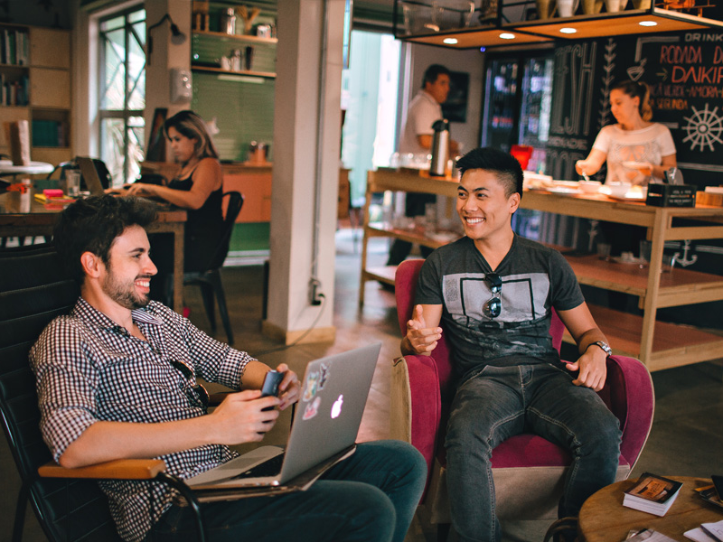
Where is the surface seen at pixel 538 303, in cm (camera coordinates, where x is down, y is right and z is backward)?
(11, 59, -233)

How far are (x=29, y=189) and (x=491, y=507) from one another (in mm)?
3917

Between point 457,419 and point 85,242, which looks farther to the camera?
point 457,419

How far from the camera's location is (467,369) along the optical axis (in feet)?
7.68

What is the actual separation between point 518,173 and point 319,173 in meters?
2.00

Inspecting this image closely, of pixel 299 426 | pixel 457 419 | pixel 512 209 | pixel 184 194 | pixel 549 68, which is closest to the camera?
pixel 299 426

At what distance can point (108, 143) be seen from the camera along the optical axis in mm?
8742

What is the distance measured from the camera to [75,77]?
8.46 m

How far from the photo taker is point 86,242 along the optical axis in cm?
169

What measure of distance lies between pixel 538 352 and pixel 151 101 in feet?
15.9

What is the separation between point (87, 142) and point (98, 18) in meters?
1.45

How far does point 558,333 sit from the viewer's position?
2.55 m

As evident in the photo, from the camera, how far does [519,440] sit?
2122mm

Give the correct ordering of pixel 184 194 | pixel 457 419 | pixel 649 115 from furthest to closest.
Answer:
pixel 649 115
pixel 184 194
pixel 457 419

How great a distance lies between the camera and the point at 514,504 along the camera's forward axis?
2076mm

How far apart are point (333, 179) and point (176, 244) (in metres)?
1.09

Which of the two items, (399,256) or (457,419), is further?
(399,256)

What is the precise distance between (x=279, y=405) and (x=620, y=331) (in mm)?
2744

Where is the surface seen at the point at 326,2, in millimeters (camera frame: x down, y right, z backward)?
(-1545, -199, -4044)

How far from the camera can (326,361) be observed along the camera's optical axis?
4.77 ft

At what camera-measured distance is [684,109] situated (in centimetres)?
530

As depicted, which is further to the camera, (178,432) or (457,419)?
(457,419)

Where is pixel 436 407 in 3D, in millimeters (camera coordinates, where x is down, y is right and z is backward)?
(413, 228, -2115)
